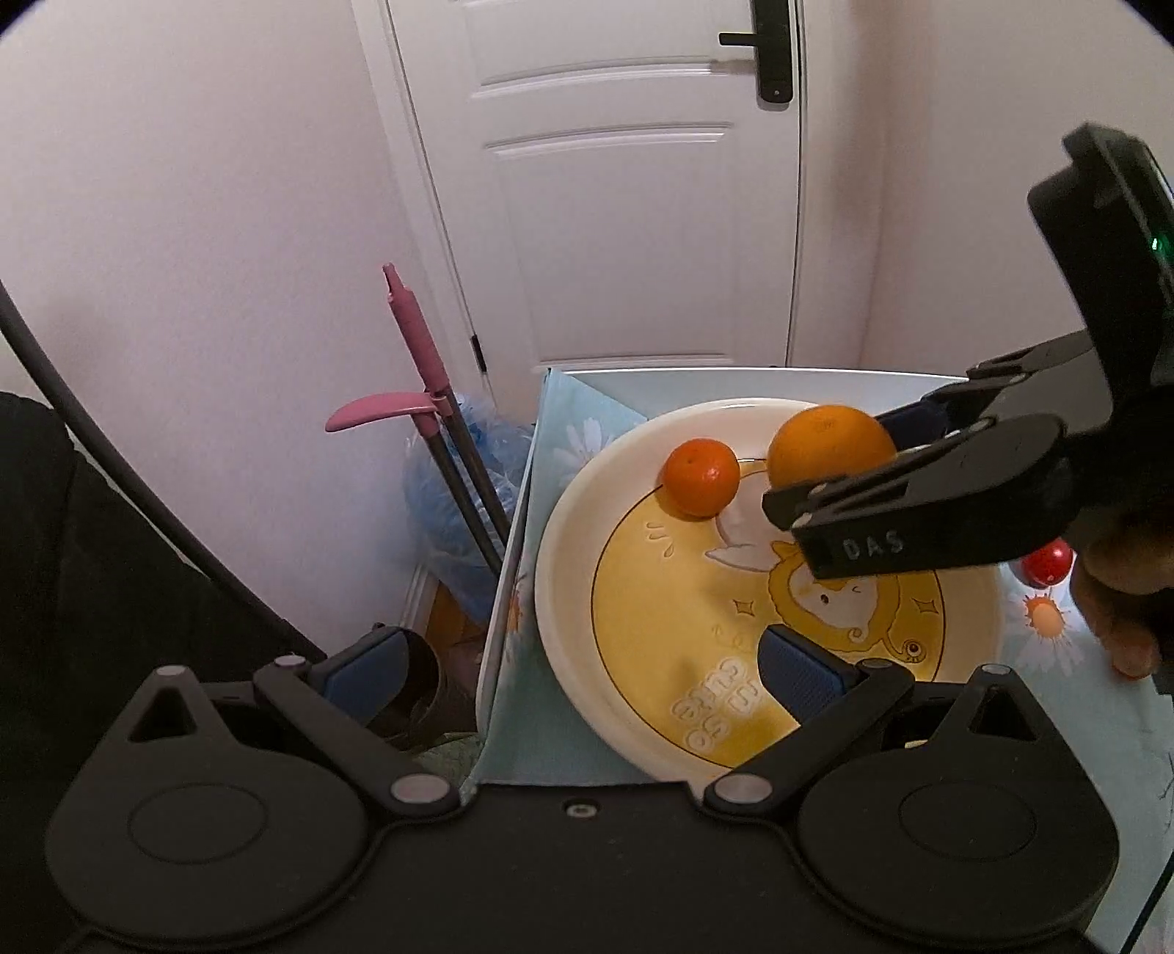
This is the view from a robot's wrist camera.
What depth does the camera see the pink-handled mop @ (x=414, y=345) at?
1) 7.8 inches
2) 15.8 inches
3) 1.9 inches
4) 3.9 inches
2)

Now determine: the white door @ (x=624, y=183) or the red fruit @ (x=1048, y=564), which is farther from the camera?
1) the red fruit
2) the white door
2)

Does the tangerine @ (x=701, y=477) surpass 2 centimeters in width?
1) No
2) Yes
2)

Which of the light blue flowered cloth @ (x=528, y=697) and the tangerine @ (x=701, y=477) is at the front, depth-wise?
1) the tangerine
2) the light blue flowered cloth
2)

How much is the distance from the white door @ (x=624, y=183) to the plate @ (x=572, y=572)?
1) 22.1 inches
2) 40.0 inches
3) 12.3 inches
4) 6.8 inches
2)

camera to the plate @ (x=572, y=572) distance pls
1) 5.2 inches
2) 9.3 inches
2)

